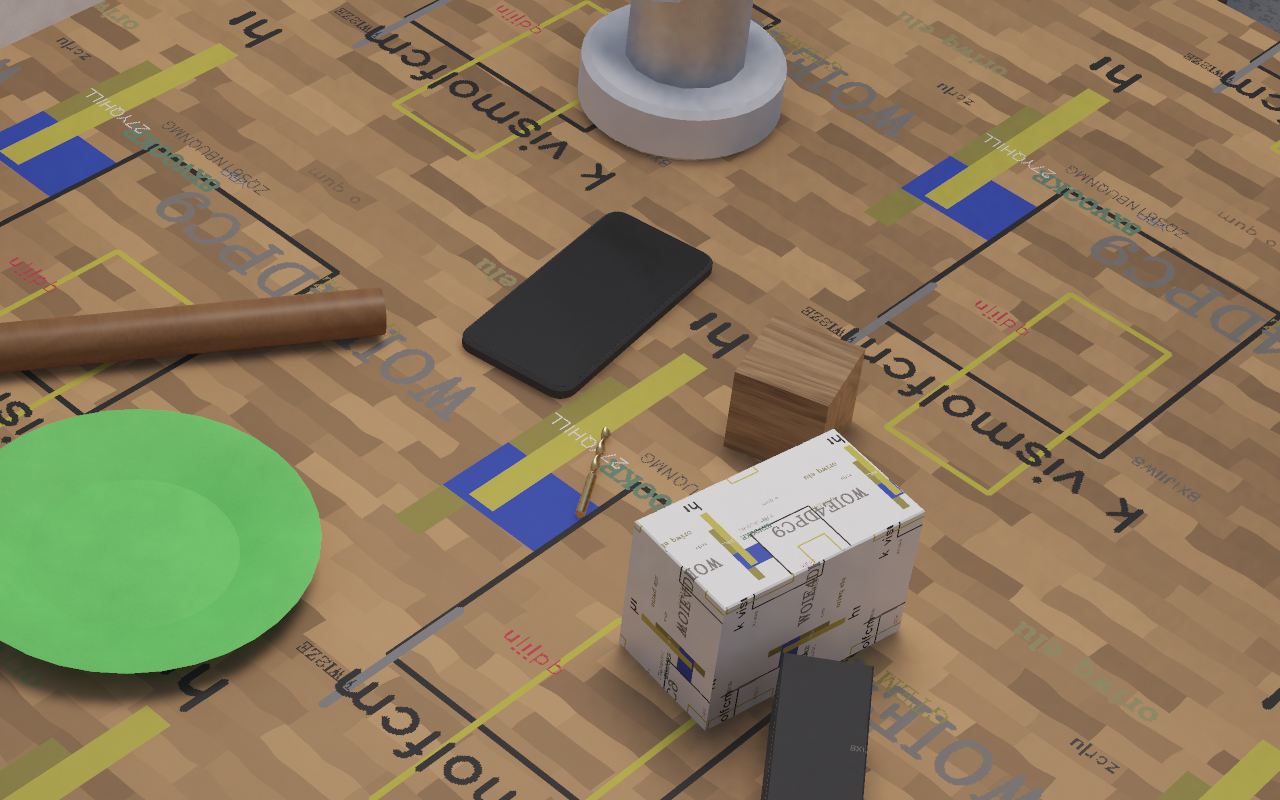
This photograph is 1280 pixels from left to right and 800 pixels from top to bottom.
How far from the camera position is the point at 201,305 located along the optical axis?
1.481 meters

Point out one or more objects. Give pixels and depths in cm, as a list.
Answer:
- plate (148, 540): 138.2 cm
- cube (791, 389): 143.6 cm

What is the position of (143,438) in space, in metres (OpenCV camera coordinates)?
(-0.243, 0.019, 1.422)

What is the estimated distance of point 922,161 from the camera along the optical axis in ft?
5.486

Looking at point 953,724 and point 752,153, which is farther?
point 752,153

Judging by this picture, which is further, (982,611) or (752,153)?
(752,153)

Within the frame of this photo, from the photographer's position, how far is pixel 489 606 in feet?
4.517

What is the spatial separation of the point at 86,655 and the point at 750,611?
300 mm

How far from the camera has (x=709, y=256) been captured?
157.8 cm

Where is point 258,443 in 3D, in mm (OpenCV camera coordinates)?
(-186, 21, 1422)

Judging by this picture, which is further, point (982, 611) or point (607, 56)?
point (607, 56)

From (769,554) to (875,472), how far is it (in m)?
0.078

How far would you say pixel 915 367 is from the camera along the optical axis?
1536mm

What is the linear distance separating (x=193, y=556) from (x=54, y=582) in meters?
0.066

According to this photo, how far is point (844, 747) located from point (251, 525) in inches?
12.40

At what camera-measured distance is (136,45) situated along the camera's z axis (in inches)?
66.30

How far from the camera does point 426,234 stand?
5.184 feet

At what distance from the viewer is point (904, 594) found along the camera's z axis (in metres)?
1.371
